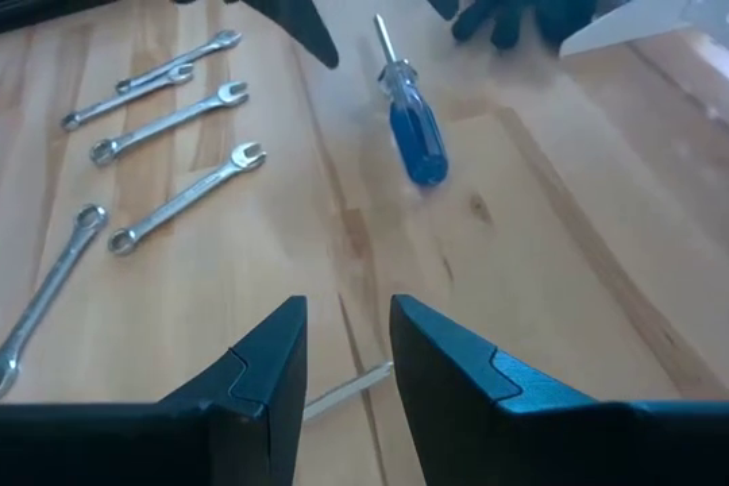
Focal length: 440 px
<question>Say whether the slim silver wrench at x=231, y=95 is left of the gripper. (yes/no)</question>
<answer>Yes.</answer>
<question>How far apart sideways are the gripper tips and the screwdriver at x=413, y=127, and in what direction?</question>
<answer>Right by 4.1cm.</answer>
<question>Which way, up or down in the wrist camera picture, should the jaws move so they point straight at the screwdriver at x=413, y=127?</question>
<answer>Up.</answer>
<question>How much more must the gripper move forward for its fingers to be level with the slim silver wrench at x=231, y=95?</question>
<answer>24.6cm.</answer>
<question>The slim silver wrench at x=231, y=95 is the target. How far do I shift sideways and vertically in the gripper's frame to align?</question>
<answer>Left by 7.9cm; up by 4.1cm.</answer>
